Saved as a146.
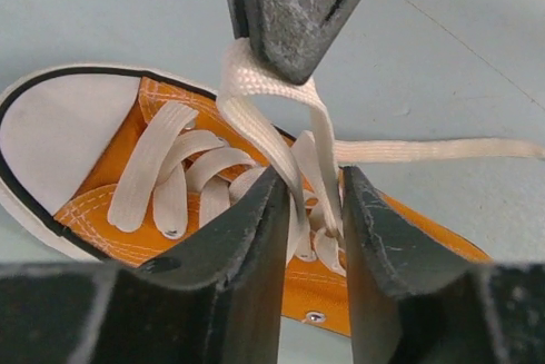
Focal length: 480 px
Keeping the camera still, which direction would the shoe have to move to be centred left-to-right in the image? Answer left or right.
right
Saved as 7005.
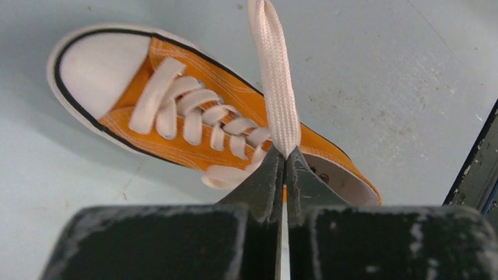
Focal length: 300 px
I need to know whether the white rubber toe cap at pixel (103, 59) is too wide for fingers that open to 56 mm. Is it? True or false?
false
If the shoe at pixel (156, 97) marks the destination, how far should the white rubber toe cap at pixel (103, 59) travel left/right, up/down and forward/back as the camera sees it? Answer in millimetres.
right 34, down 24, back 0
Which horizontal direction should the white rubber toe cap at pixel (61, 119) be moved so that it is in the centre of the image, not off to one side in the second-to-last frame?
right
